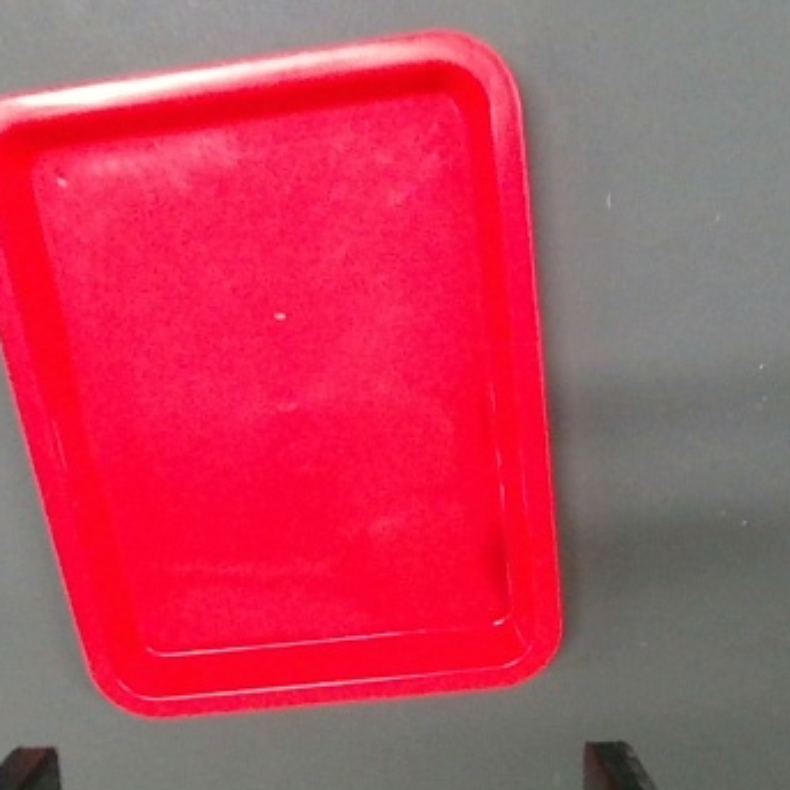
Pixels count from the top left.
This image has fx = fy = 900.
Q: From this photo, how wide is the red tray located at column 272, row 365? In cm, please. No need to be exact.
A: Roughly 27 cm
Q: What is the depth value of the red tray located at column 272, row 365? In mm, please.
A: Roughly 467 mm
